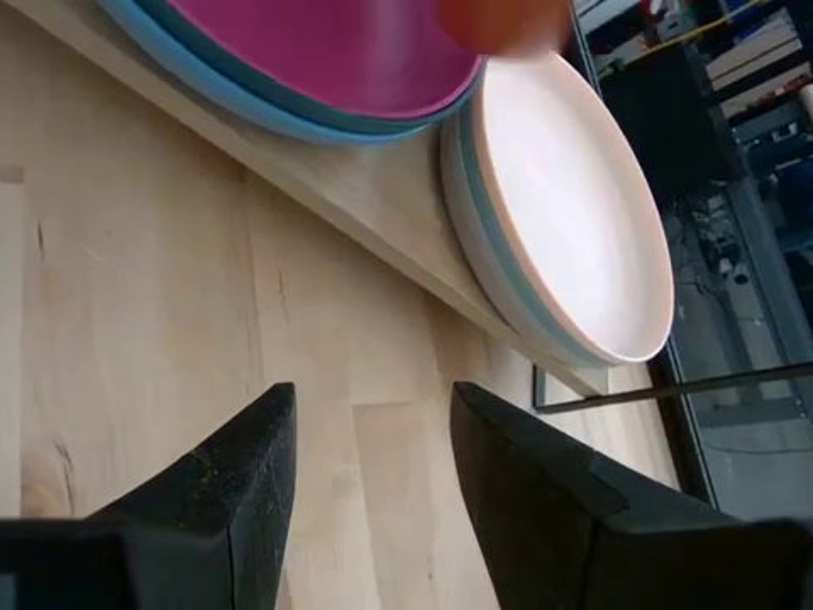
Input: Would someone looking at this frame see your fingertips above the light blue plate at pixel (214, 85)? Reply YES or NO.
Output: NO.
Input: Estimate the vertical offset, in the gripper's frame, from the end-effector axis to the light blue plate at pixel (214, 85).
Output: It's 6.1 cm up in the gripper's frame.
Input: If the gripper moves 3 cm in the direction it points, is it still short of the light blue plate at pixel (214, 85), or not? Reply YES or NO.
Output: YES.
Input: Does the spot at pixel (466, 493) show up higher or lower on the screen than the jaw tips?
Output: In the photo, the spot at pixel (466, 493) appears lower than the jaw tips.
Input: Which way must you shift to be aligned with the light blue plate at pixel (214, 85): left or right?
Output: Should be left.
